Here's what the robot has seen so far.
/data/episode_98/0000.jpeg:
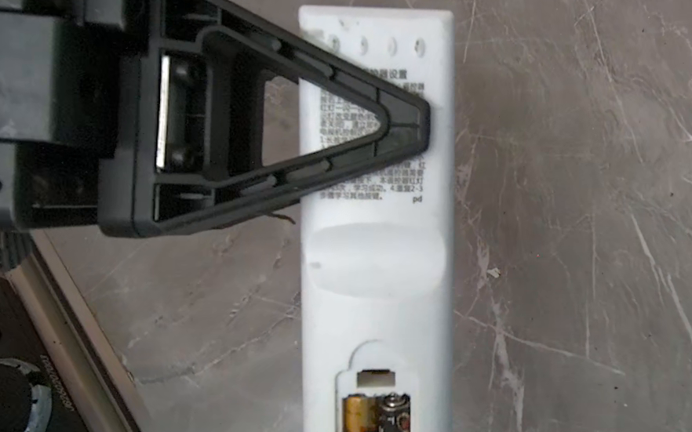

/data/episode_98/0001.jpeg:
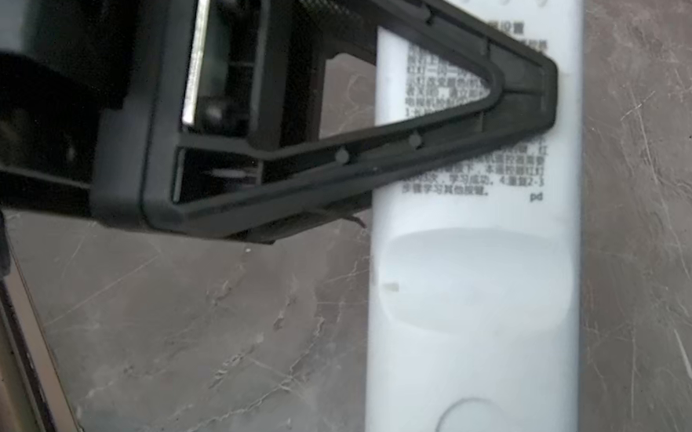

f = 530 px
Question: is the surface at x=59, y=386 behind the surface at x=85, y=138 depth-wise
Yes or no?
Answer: Yes.

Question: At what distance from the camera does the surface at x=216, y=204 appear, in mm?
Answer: About 104 millimeters.

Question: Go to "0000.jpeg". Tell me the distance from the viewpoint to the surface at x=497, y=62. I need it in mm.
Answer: About 374 millimeters.

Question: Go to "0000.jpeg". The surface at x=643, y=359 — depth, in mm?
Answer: About 259 millimeters.

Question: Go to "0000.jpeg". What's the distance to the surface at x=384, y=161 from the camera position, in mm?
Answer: About 161 millimeters.

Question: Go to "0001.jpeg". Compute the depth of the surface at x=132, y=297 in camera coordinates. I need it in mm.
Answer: About 356 millimeters.

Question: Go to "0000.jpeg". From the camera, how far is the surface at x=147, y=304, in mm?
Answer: About 389 millimeters.

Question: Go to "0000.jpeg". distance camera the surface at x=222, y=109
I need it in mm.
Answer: About 166 millimeters.

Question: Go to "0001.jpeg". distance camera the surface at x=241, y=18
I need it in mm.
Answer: About 112 millimeters.

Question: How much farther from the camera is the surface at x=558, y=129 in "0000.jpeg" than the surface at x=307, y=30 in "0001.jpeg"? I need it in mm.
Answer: 197 millimeters.

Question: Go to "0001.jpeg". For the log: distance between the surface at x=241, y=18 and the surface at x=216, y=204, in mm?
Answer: About 35 millimeters.

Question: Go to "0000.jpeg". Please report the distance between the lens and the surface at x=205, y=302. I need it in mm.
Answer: About 374 millimeters.

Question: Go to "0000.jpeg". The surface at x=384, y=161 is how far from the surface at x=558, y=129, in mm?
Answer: About 221 millimeters.

